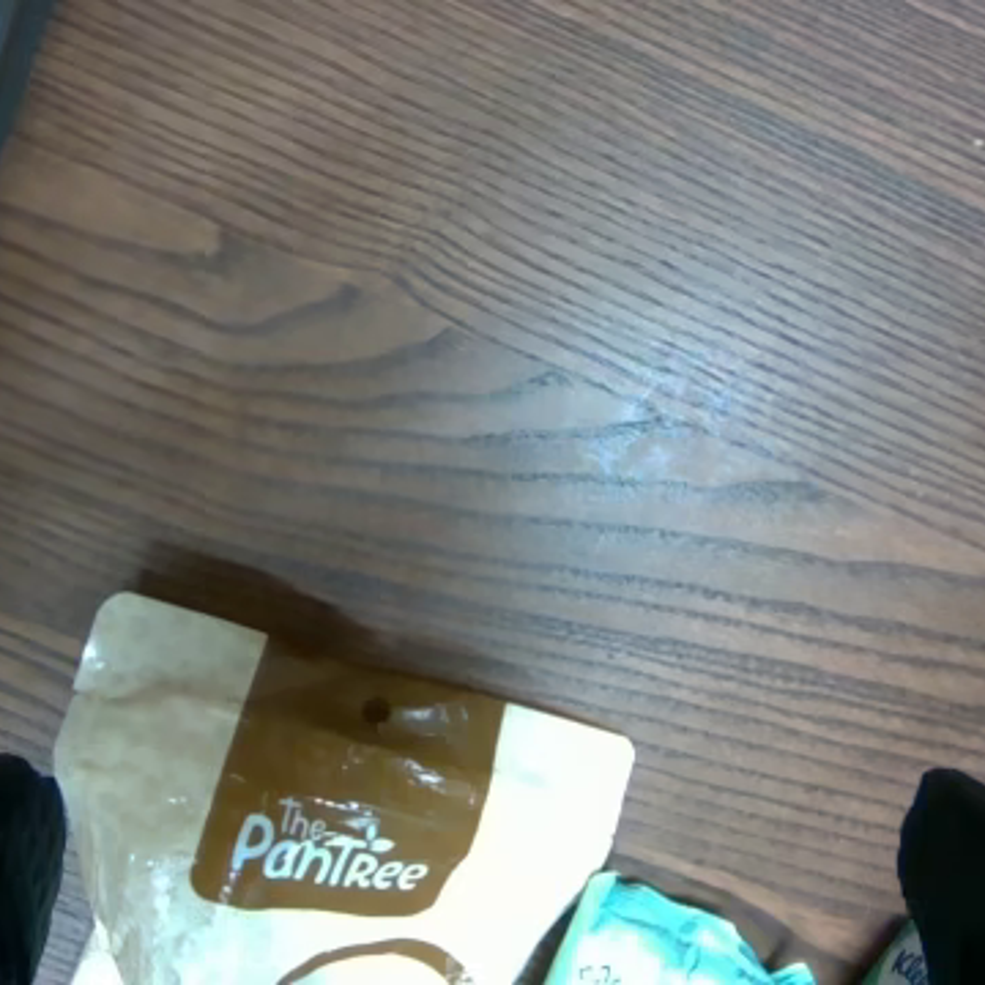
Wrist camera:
What is the depth gap between the gripper fingertips and the Pantree pouch near [343, 819], along the approach direction only? (Unit: metres)
0.097 m
Where do I need to move, side to side and up and down, to be pointing at the Pantree pouch near [343, 819]? (Unit: metres)
Left 0.032 m; down 0.103 m
